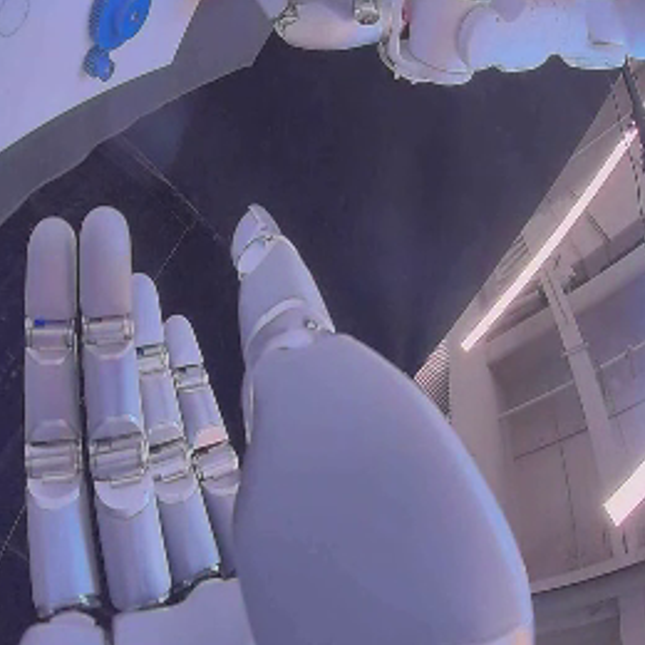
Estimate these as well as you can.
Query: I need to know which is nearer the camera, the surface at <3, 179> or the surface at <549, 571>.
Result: The surface at <3, 179>
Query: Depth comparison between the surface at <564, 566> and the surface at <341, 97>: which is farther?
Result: The surface at <564, 566>
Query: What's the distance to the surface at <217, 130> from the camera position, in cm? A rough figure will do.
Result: 87 cm
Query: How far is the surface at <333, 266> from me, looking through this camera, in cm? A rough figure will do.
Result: 116 cm
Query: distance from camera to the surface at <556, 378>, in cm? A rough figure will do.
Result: 252 cm
